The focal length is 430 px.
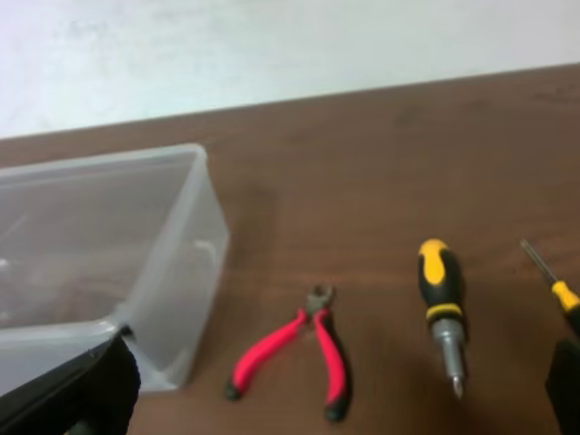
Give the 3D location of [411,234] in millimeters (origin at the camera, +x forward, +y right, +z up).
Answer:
(376, 109, -15)

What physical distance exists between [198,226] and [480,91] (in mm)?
402

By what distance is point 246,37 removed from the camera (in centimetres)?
57.5

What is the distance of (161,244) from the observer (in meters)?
0.30

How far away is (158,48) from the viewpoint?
1.982ft

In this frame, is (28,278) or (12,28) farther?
(12,28)

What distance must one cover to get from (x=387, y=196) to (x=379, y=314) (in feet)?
0.46

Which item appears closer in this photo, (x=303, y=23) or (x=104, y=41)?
(x=303, y=23)

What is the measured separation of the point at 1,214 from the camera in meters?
0.44

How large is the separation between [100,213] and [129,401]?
0.36 metres

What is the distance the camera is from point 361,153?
49.0 cm

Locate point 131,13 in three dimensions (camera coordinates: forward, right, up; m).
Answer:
(0.576, -0.201, 0.261)

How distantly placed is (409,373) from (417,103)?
374 millimetres

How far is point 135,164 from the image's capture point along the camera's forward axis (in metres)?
0.38

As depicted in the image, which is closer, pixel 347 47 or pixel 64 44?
pixel 347 47

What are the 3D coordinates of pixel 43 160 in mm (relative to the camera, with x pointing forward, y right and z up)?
(675, -359, 84)

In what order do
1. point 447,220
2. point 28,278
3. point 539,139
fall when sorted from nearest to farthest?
point 447,220
point 539,139
point 28,278

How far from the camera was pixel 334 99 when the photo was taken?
605 mm

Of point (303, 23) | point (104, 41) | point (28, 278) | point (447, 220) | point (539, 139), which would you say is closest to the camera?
point (447, 220)

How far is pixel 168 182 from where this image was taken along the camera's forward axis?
0.38 metres

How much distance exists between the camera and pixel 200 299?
360 millimetres

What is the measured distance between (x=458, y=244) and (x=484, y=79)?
30.7 centimetres

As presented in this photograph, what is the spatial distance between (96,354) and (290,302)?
27.6cm
